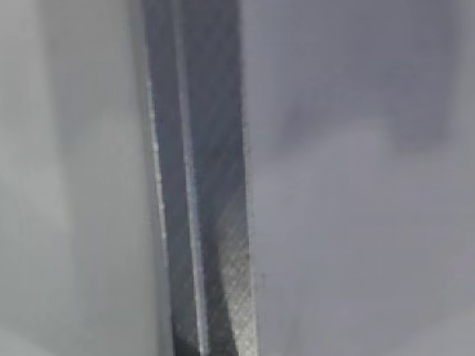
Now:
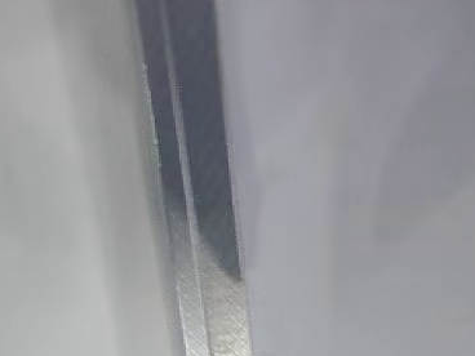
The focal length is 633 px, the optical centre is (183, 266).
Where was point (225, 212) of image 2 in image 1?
[236, 172]
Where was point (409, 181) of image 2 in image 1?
[472, 148]
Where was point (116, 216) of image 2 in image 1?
[95, 169]
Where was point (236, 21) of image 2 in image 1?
out of view
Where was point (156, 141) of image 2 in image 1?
[153, 71]
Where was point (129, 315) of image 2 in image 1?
[105, 303]
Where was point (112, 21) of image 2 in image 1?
out of view
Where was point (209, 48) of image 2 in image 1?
out of view
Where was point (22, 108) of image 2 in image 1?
out of view
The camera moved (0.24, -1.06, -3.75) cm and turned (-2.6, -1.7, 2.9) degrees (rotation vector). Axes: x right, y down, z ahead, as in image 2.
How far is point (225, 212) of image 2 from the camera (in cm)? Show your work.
Match in image 1: (236, 172)
Lens distortion: small
Without the rotation = (236, 172) rotated by (2.6, 1.7, -2.9) degrees = (250, 139)
Disparity in y = 139 - 212 = -73 px
Pixels from centre = 139 - 266 = -127 px
Depth = (focal length × move down - pixels from centre × move ahead) / disparity = (633 × (-1.06) - (-127) × (-3.75)) / (-73) = (-670.98 - 476.25) / (-73) = -1147.23 / (-73) = 15.7 cm
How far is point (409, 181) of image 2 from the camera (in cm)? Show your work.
Match in image 1: (472, 148)
Lens distortion: small
Without the rotation = (472, 148) rotated by (2.6, 1.7, -2.9) degrees = (491, 101)
Disparity in x = 491 - 409 = 82 px
Pixels from centre = 491 - 183 = 308 px
Depth = (focal length × move right - pixels from centre × move ahead) / disparity = (633 × 0.24 - 308 × (-3.75)) / 82 = (151.92 - (-1155)) / 82 = 1306.92 / 82 = 15.9 cm
